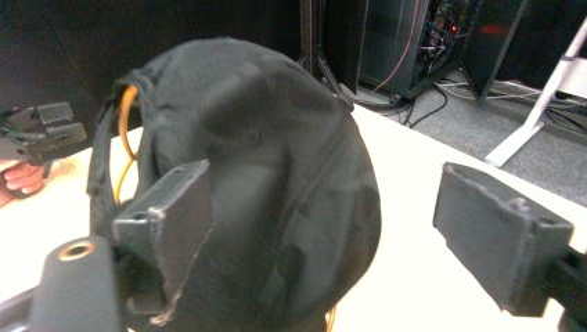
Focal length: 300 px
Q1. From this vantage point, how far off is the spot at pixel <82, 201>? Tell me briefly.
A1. Looking through the camera, the spot at pixel <82, 201> is about 16.9 in away.

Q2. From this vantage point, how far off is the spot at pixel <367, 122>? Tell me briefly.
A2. Looking through the camera, the spot at pixel <367, 122> is about 22.6 in away.

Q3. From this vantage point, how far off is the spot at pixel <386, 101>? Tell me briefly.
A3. Looking through the camera, the spot at pixel <386, 101> is about 71.4 in away.

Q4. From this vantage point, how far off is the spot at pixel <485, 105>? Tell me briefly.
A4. Looking through the camera, the spot at pixel <485, 105> is about 68.3 in away.

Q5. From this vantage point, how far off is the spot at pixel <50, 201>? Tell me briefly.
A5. Looking through the camera, the spot at pixel <50, 201> is about 17.0 in away.

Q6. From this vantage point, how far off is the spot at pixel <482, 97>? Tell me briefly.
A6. Looking through the camera, the spot at pixel <482, 97> is about 61.9 in away.

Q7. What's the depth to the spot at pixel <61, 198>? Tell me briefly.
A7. Measured from the camera, the spot at pixel <61, 198> is 17.1 in away.

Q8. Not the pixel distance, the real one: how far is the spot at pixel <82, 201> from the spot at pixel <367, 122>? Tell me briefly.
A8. From the spot at pixel <82, 201> to the spot at pixel <367, 122> it is 19.1 in.

